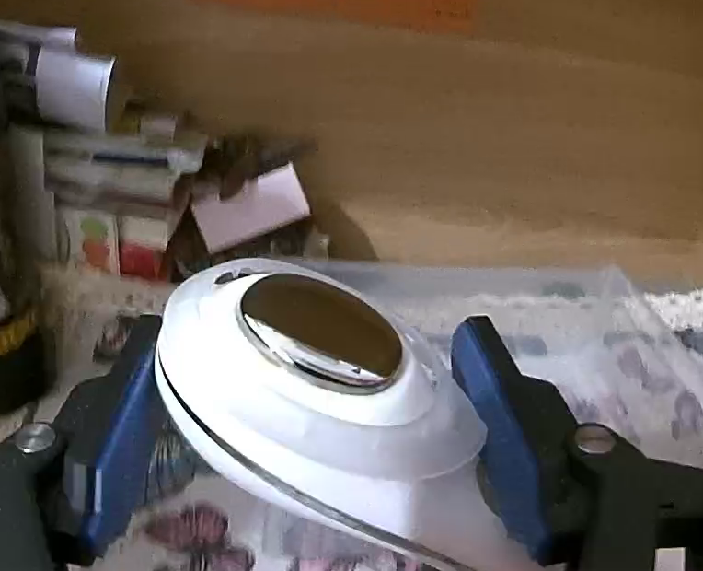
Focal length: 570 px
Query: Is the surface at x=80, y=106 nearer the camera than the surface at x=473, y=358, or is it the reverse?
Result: the surface at x=473, y=358
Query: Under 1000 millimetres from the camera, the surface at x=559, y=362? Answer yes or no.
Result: yes
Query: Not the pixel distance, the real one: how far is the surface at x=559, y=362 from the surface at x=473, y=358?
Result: about 328 millimetres
